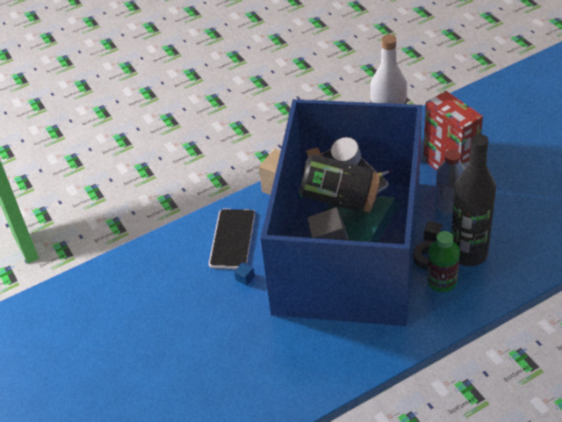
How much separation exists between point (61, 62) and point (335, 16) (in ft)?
3.714

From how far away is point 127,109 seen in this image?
12.004 ft

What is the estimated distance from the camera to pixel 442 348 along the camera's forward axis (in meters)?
1.768

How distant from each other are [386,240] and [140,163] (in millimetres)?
1667

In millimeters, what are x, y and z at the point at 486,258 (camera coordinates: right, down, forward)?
(404, 93, 1900)

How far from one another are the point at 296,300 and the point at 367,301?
0.439 feet

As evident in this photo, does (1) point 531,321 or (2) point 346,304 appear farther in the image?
(1) point 531,321

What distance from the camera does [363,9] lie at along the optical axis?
3992 mm

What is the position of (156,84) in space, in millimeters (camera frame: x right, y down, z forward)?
(-483, -490, 3749)

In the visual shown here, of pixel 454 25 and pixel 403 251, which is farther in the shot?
pixel 454 25

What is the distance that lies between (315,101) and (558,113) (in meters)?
0.610

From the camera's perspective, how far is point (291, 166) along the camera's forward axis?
1.926m

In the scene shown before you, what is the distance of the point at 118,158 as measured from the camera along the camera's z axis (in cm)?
347.1

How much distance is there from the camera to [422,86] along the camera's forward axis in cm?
362.1

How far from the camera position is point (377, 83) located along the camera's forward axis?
6.522ft

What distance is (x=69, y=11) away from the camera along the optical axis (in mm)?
4142

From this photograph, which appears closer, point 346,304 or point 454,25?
point 346,304
